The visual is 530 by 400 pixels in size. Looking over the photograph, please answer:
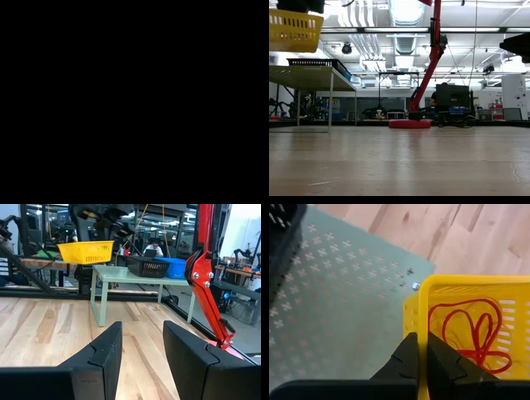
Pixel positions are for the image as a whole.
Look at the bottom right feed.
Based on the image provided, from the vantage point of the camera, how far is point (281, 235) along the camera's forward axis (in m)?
0.16

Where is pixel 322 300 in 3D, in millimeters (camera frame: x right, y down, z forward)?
(-68, -1, 170)

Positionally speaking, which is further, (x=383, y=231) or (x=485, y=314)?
(x=383, y=231)

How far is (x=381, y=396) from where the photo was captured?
0.114 ft

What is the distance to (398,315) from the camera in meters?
0.18

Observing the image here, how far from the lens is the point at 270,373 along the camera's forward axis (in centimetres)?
16.0

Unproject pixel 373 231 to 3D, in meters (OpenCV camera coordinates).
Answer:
(-0.045, -0.122, 0.333)

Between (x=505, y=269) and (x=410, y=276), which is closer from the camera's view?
(x=410, y=276)

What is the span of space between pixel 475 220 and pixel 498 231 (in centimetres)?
5.6

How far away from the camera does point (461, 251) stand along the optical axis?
36.9cm

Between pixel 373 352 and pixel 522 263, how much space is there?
1.264ft

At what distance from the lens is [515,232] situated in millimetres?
399

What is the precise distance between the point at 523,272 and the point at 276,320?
0.44 m

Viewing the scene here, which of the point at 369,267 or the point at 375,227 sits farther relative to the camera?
the point at 375,227

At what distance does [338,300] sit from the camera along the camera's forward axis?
0.17m

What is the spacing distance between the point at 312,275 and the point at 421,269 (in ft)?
0.33

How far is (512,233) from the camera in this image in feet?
1.30

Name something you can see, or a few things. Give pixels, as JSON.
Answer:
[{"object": "basket wall", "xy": [417, 317]}]
